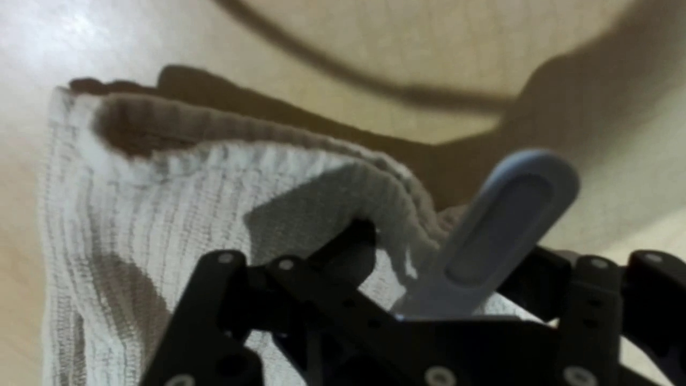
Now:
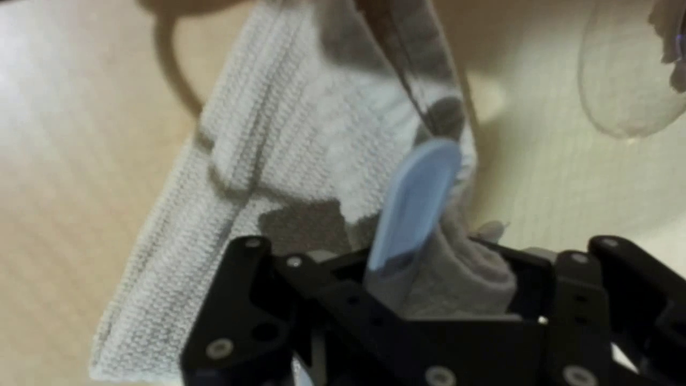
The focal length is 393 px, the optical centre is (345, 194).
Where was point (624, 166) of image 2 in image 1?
out of view
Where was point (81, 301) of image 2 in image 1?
hidden
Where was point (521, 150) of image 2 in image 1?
out of view
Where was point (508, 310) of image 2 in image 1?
on the gripper
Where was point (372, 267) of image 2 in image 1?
on the gripper
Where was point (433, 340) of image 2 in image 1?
on the gripper
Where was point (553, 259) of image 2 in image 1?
on the gripper
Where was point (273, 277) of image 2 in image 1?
on the gripper
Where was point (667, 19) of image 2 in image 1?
out of view
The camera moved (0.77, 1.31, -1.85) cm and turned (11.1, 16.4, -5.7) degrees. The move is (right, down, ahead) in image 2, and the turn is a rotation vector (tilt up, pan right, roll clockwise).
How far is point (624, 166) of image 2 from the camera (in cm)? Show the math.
In image 1: out of view, so can't triangulate
Estimated depth ≈ 21.2 cm
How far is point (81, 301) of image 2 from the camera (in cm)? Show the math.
In image 1: hidden, so can't triangulate
Estimated depth ≈ 15.7 cm
